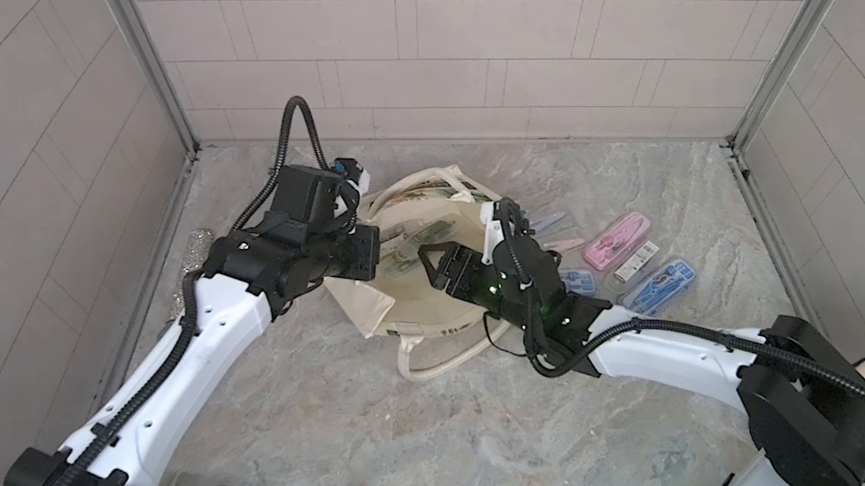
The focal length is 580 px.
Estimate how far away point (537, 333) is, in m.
0.658
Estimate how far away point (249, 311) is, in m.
0.499
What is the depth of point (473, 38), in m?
1.063
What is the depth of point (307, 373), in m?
0.891
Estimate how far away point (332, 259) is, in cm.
64.8
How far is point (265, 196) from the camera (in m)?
0.594
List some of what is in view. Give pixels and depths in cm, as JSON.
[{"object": "clear plastic stationery box", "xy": [645, 253], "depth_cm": 101.3}, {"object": "pink compass set case", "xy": [603, 255], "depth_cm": 102.3}]
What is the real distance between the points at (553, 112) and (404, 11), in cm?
37.9
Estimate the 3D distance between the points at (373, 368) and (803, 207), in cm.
81.2
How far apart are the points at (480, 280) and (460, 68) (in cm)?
51.8
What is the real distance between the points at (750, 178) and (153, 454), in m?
1.180
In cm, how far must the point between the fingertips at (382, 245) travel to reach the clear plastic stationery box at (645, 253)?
49.1
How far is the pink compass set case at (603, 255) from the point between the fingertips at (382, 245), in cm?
43.5
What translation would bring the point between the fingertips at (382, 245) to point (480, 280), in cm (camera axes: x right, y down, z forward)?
13.0, 3.8, -6.0
